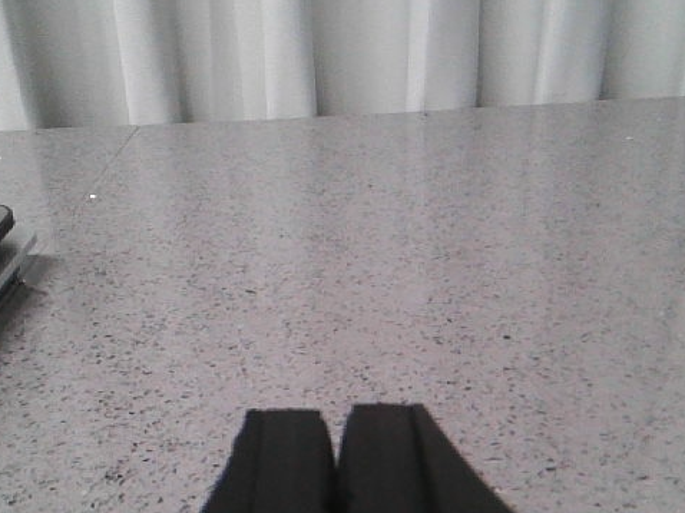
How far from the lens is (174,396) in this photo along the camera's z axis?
10.83 inches

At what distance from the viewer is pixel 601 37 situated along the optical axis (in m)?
0.69

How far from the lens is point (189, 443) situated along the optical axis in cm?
24.9

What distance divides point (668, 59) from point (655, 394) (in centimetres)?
54.4

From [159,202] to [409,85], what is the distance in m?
0.32

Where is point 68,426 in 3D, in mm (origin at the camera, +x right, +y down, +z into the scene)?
(-102, 63, 260)

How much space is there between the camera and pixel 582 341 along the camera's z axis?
304 mm

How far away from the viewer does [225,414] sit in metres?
0.26

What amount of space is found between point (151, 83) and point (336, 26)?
18.4cm

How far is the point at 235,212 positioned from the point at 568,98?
0.40m

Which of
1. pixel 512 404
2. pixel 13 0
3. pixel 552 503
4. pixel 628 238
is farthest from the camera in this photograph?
pixel 13 0

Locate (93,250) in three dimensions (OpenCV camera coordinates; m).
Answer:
(-0.144, -0.004, 0.407)

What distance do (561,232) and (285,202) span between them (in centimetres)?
17.5

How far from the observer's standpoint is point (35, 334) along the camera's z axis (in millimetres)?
321

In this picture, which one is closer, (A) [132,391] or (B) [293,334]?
(A) [132,391]

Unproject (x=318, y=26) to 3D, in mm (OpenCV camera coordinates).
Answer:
(-23, -218, 675)

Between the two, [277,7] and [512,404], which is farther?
[277,7]

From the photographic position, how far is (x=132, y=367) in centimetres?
29.4

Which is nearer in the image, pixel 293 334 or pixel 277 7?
pixel 293 334

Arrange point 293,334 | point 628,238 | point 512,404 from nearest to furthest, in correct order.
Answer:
1. point 512,404
2. point 293,334
3. point 628,238

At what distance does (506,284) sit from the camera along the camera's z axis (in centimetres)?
35.4

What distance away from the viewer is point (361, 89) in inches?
27.90

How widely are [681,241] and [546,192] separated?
0.321ft
